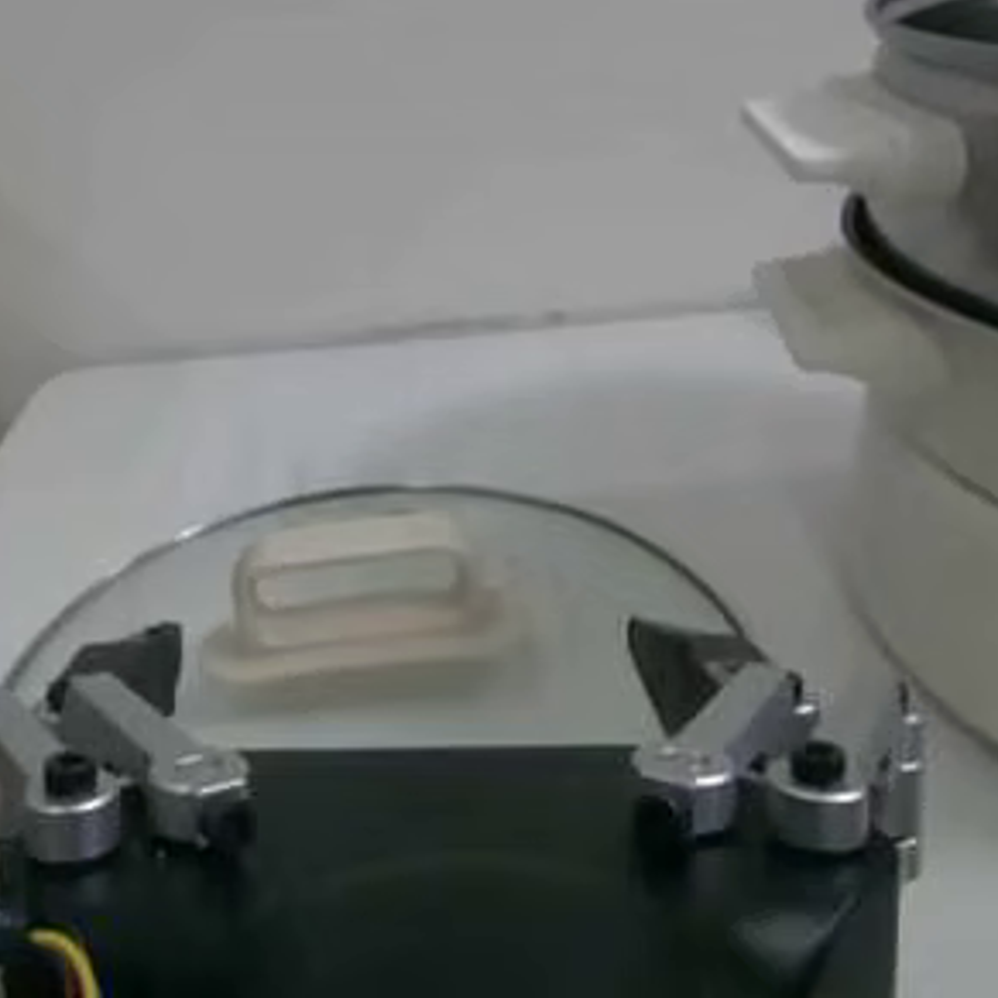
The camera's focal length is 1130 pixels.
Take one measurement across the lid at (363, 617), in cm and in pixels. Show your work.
Physical size ≈ 27.1 cm
Endpoints: (63, 617), (732, 617)
Size in pixels = 732 − 63 = 669 px
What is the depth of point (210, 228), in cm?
70.8
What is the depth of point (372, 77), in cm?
66.6
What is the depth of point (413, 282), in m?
0.718
